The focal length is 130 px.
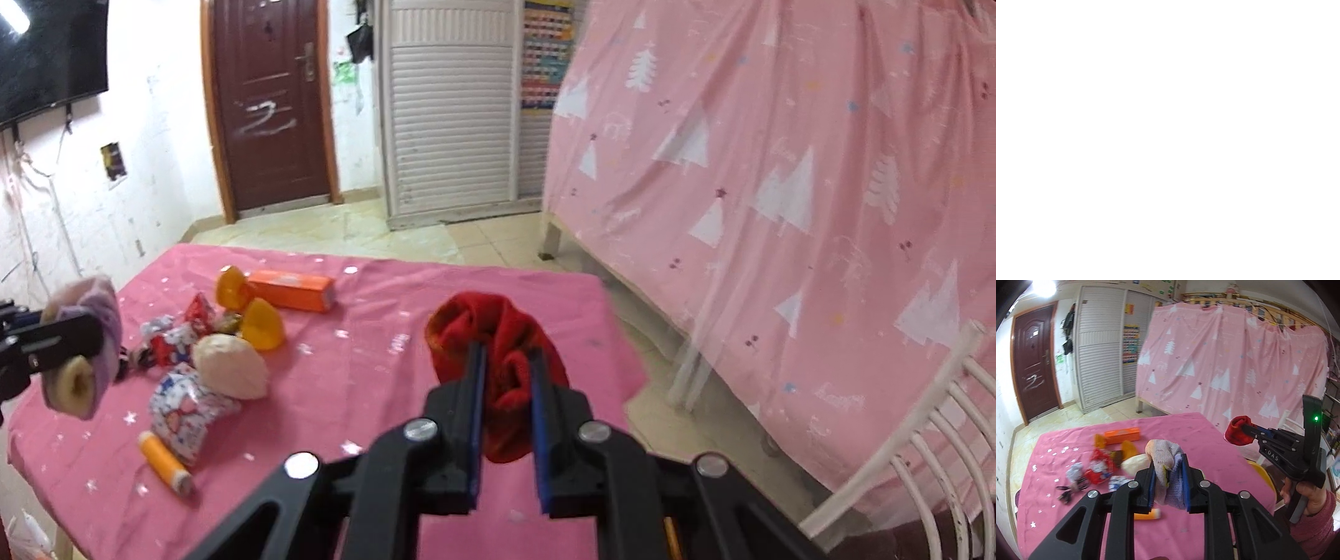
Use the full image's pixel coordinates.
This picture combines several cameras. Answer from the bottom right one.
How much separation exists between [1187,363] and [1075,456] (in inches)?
49.29

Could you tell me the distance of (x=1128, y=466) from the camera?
0.682 feet

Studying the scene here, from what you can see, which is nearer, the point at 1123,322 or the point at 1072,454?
the point at 1072,454

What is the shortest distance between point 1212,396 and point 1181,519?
1.13 meters

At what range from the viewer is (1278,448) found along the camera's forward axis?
0.14 metres

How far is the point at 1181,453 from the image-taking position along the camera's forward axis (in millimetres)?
115

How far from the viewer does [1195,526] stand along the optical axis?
0.17 metres

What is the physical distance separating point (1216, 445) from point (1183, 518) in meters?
0.22

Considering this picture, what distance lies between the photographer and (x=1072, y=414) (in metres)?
1.73

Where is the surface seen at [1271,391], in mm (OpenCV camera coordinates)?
(890, -303, 853)

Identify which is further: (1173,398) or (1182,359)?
(1173,398)

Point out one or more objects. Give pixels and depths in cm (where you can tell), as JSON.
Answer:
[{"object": "yellow bin", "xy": [1261, 474]}, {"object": "balled grey-lilac sock", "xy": [1166, 463], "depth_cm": 10.1}, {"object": "desk", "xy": [1200, 431], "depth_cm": 38.9}]

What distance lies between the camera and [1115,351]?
167.4cm

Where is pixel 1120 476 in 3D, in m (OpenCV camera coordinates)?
(-0.086, 0.088, 0.213)

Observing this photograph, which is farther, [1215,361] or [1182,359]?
[1182,359]

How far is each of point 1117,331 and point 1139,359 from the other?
67.9 centimetres

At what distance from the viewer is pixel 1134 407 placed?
2020mm

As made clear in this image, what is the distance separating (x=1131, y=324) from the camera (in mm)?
1626
